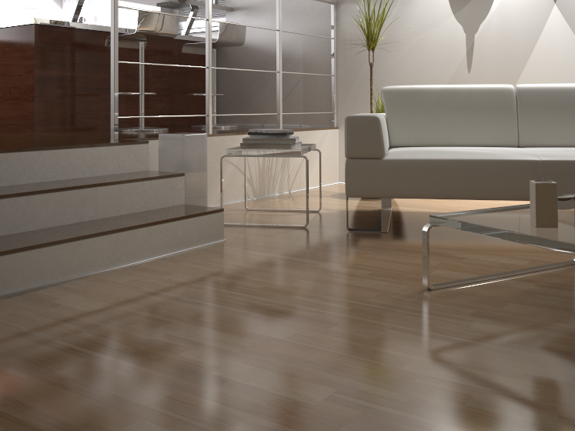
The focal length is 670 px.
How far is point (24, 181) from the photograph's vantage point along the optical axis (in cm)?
286

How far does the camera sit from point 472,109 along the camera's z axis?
3684 millimetres

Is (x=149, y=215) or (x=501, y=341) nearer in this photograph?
(x=501, y=341)

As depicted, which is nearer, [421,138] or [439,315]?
[439,315]

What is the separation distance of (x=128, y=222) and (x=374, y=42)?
8.07 ft

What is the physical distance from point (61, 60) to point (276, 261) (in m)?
2.76

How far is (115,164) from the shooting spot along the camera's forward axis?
10.7ft

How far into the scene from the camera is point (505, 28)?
14.9 ft

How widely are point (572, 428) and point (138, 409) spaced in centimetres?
86

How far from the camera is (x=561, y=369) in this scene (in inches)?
66.8

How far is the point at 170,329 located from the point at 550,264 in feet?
4.99

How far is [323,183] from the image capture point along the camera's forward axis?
529 cm

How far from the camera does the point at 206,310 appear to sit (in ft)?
7.06

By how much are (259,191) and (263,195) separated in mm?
62

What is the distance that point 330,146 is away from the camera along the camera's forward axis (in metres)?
5.33

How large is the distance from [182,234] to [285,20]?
314 centimetres

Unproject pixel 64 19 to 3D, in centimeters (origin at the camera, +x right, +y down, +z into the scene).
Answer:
(-247, -214, 717)

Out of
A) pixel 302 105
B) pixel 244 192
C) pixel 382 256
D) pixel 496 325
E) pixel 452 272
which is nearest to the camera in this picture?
pixel 496 325

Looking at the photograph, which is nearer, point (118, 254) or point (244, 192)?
point (118, 254)

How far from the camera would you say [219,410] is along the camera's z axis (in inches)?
58.3

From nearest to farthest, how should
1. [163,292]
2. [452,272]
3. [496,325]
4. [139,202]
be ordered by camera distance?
[496,325] → [163,292] → [452,272] → [139,202]

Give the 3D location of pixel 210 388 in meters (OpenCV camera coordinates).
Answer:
(-0.17, 0.38, 1.59)

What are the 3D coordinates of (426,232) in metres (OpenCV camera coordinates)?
(0.47, 0.05, 2.33)
